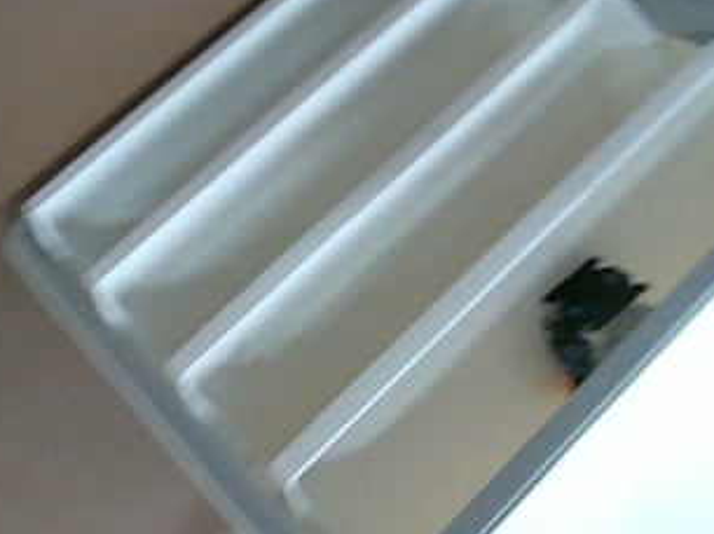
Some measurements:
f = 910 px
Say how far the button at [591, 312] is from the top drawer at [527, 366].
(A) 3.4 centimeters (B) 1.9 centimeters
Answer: A
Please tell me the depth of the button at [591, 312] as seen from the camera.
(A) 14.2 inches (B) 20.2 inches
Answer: A
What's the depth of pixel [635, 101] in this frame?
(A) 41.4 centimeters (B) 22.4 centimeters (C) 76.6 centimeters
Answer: A
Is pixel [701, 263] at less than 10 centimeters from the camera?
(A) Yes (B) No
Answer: B
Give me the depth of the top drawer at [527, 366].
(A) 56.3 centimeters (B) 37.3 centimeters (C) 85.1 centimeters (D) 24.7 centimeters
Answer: B
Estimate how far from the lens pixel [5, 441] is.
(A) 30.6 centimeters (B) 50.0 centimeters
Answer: B
